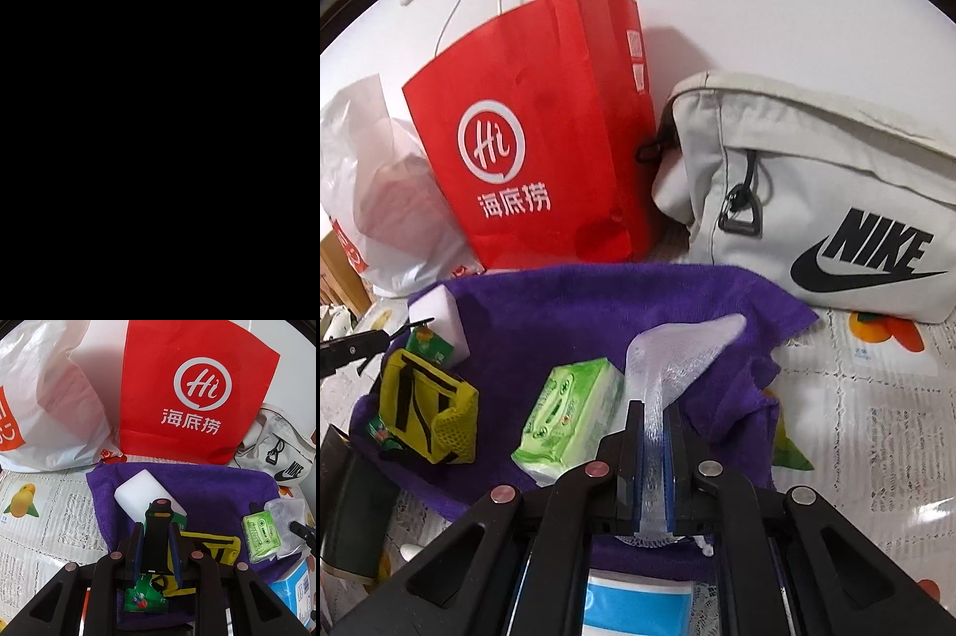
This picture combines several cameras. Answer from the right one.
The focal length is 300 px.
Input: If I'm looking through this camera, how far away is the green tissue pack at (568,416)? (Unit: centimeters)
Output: Approximately 15.1 centimeters.
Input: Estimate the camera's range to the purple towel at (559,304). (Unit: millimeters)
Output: The purple towel at (559,304) sits about 266 millimeters away.
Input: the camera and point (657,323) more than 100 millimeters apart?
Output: yes
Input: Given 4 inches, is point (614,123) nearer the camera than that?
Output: no
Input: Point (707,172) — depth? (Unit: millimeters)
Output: Roughly 212 millimeters.
